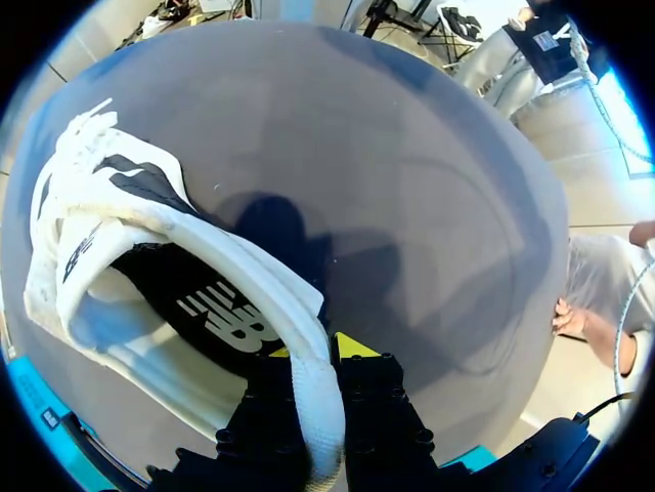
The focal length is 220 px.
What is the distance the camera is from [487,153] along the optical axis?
0.20 metres

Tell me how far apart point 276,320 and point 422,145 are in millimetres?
197

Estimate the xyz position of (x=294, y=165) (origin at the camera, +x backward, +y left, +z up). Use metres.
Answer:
(-0.154, 0.024, 0.065)

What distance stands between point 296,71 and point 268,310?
20.7 centimetres

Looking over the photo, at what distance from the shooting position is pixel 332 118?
0.523 ft

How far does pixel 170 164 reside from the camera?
0.407 feet

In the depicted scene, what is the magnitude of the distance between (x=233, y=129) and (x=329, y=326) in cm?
17.5

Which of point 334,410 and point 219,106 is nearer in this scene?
point 334,410

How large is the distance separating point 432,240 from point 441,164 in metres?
0.08

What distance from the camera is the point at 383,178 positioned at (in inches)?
6.63

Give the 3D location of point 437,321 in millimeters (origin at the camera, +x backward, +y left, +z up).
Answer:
(-181, -108, -68)

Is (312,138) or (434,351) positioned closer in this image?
(312,138)

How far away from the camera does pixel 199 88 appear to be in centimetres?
13.4

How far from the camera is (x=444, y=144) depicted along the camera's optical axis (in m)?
0.18

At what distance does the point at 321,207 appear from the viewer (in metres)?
0.16

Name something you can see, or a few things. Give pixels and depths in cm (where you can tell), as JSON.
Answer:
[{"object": "black insole", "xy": [220, 318], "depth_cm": 11.6}, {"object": "sneaker", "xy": [123, 246]}]

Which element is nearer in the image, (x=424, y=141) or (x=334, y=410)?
(x=334, y=410)

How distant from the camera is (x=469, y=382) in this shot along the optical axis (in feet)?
0.65
